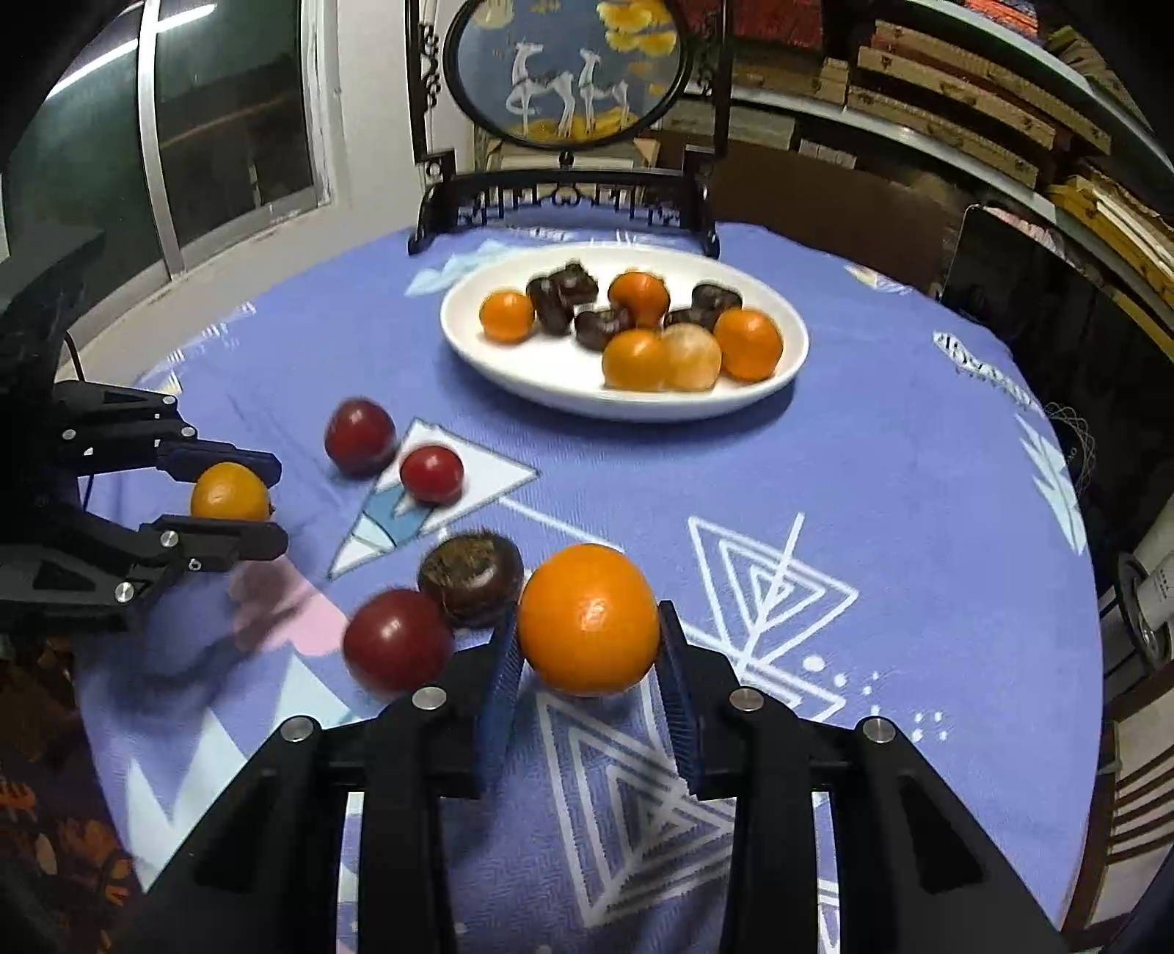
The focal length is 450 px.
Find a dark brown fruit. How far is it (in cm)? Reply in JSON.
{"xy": [601, 326], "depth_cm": 27.8}
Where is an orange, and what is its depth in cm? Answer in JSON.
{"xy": [588, 624], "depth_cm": 9.9}
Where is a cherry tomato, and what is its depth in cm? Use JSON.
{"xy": [430, 472], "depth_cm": 19.6}
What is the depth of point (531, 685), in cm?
15.2
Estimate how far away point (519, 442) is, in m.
0.239
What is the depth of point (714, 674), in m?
0.089
